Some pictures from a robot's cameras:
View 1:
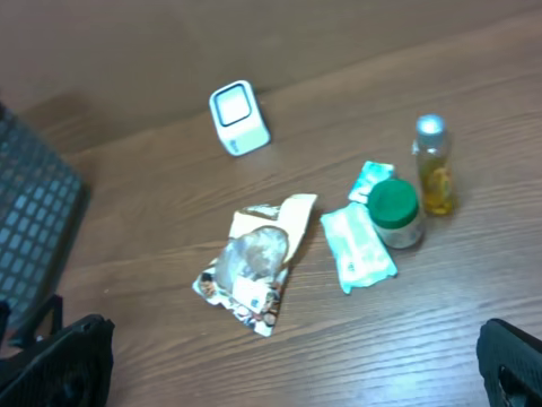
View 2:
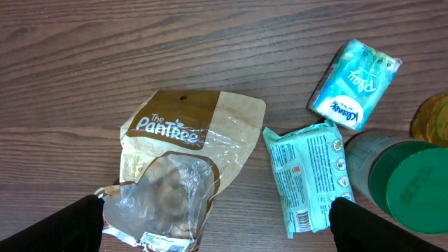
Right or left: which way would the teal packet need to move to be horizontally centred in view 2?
left
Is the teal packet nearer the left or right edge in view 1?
right
